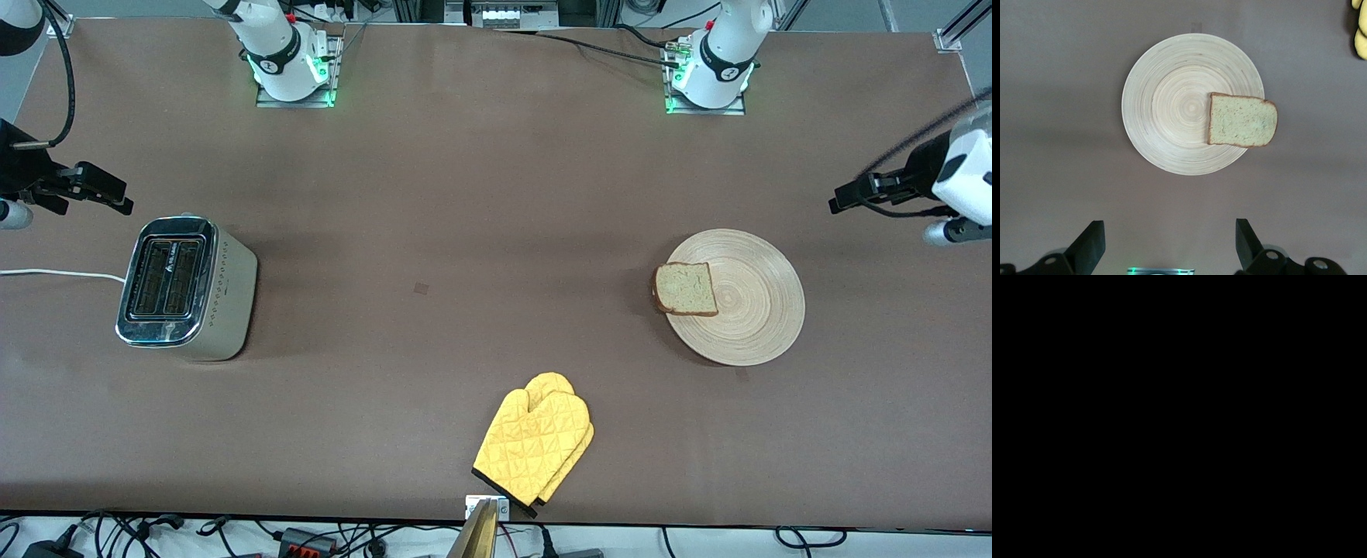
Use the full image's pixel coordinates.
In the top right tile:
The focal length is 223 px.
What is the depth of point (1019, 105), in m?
0.466
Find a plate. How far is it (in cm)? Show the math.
Pixel: (1172, 114)
Endpoints: (1168, 171), (1211, 35)
Apparent span = √((1211 - 1168)² + (171 - 35)²) = 143 px
Actual span ≈ 30.2 cm
Distance from the camera = focal length · actual span / apparent span = 223 · 30.2 / 143 = 47.1 cm
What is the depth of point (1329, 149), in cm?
57.2
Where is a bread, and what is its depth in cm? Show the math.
Pixel: (1241, 120)
Endpoints: (1210, 118), (1277, 124)
Apparent span = √((1277 - 1210)² + (124 - 118)²) = 67 px
Actual span ≈ 14.2 cm
Distance from the camera = focal length · actual span / apparent span = 223 · 14.2 / 67 = 47.3 cm
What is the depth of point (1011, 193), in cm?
52.5
